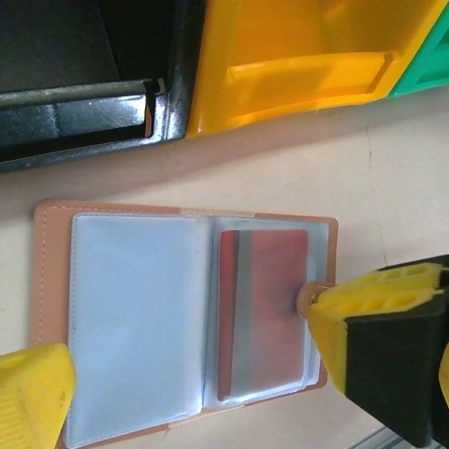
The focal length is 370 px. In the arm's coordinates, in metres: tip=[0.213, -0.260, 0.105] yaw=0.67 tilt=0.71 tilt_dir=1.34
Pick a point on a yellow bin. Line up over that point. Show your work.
Yellow bin: at (282, 63)
Where the gripper would land: (152, 298)
Offset right in the image ~ 0.041 m
Offset up in the image ~ 0.097 m
Image right, in the arm's axes = (cos(yaw), sin(yaw)) = (cos(0.67), sin(0.67)) = (0.784, 0.621)
Image up, in the arm's axes = (-sin(yaw), cos(yaw)) = (-0.621, 0.784)
Move = offset right * image right + offset up * image up = 0.041 * (0.784, 0.621) + 0.097 * (-0.621, 0.784) = (-0.028, 0.102) m
New position = tip + move = (0.213, -0.260) + (-0.028, 0.102) = (0.185, -0.158) m
Distance to move = sqrt((-0.028)**2 + 0.102**2) = 0.106 m
Lined up before the move (within 0.02 m)? 0.106 >= 0.02, so no
